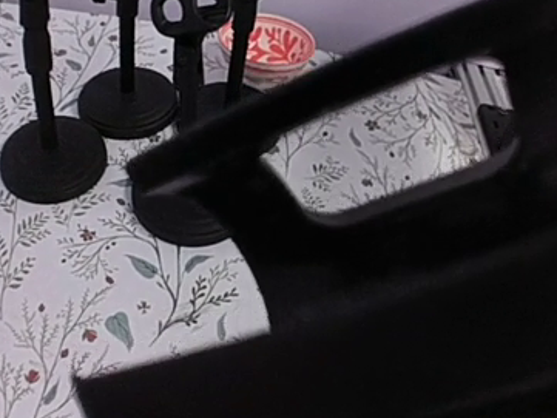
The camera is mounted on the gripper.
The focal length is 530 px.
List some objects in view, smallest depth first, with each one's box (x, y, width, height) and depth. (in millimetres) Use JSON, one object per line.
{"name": "black stick", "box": [173, 35, 31, 95], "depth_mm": 366}
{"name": "black stick", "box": [119, 15, 17, 79], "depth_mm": 468}
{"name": "red patterned bowl", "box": [218, 14, 98, 60], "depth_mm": 646}

